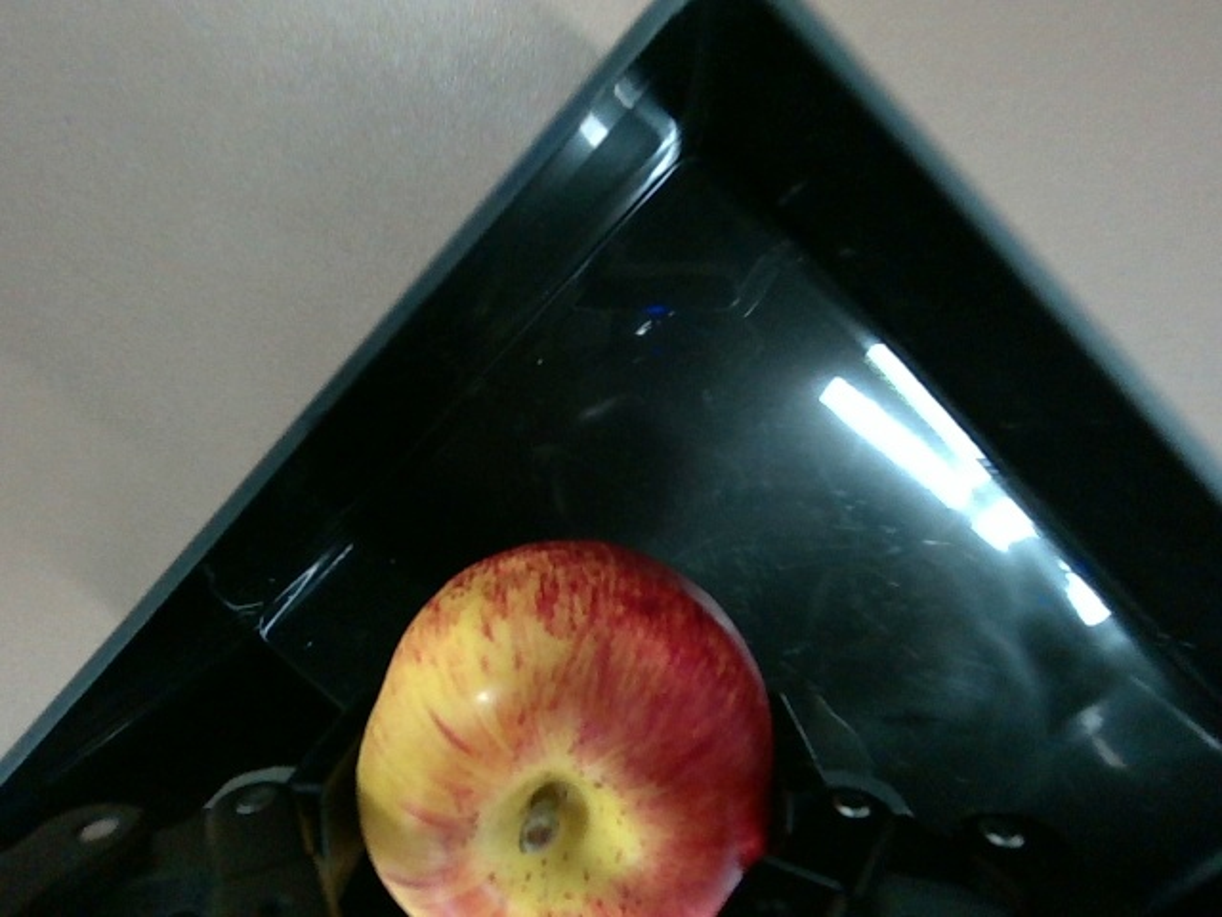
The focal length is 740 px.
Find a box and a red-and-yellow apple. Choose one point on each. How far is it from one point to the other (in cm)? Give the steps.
Box: pixel (860, 478), depth: about 23.2 cm
Red-and-yellow apple: pixel (562, 755), depth: about 11.1 cm
Gap in the image plane: about 9.3 cm
Depth gap = 23.2 - 11.1 = 12.1 cm
Straight-line distance = sqrt(gap in the image plane^2 + depth gap^2) = sqrt(9.3^2 + 12.1^2) = 15.3 cm
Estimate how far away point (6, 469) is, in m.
0.252
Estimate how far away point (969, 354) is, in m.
0.180
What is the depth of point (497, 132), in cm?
21.6
